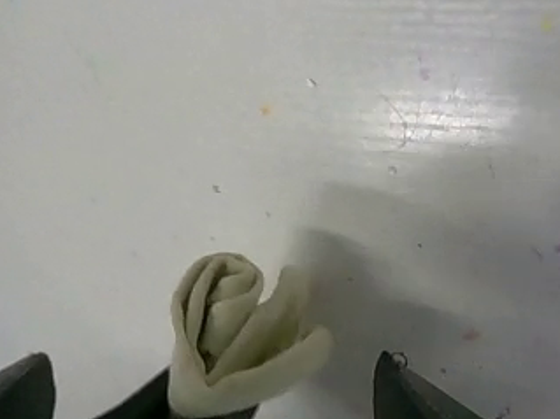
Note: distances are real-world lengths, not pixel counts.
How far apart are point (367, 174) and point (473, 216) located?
0.03m

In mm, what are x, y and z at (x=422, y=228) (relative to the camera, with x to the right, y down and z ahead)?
(40, 6, 199)

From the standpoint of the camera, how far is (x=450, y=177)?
187 mm

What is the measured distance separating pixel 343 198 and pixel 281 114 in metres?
0.03

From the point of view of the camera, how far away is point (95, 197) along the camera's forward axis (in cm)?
31.4

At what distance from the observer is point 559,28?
0.16 metres

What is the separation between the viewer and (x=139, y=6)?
0.799 feet

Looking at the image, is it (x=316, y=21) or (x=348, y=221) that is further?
(x=348, y=221)

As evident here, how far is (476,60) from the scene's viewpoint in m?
0.17

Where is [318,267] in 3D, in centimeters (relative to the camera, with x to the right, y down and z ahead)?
(1.3, 2.0, 23.4)

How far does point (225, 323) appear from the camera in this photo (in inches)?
7.66

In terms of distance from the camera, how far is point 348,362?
0.24m

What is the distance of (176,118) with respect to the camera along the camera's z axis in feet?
0.83

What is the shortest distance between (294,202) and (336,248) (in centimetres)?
2.1

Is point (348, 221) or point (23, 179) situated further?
point (23, 179)

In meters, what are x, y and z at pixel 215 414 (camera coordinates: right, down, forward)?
(-0.019, 0.061, 0.198)

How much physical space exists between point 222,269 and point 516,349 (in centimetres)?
8.7

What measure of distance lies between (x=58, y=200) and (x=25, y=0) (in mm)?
96

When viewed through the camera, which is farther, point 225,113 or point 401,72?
point 225,113

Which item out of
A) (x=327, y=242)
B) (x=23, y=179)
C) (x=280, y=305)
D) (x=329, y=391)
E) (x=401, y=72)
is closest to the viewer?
(x=401, y=72)

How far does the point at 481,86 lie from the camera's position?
172 millimetres

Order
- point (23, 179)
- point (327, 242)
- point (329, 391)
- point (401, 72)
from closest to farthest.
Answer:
point (401, 72) < point (327, 242) < point (329, 391) < point (23, 179)

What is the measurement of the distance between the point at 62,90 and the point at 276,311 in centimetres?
15.5
